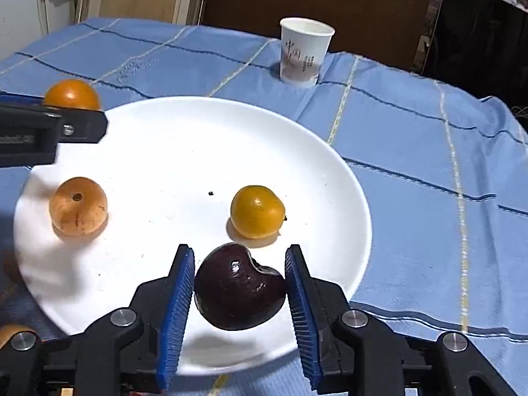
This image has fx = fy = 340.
Question: If only the left half of the picture were blacked out, would the white plate near column 166, row 152 be mostly blacked out too?
Answer: yes

Question: Would it be wrong to say the part of the white plate near column 166, row 152 is in the left half of the picture?
Answer: no

